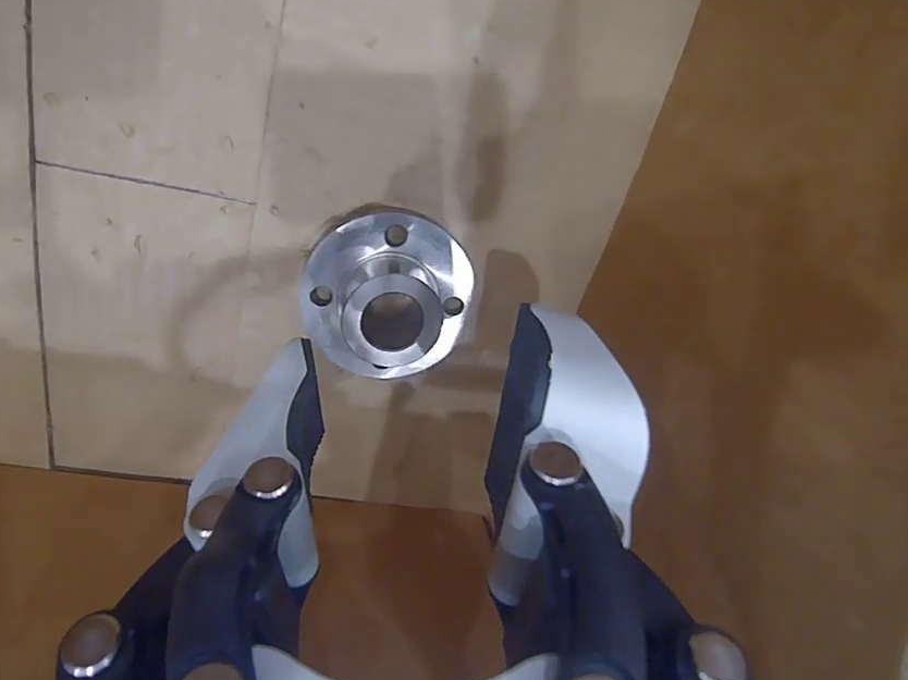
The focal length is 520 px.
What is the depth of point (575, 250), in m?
0.175
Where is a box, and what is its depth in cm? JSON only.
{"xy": [829, 176], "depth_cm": 9.9}
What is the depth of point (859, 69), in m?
0.094
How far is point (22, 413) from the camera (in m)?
0.177
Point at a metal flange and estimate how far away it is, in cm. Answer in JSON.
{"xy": [389, 305], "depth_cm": 16.8}
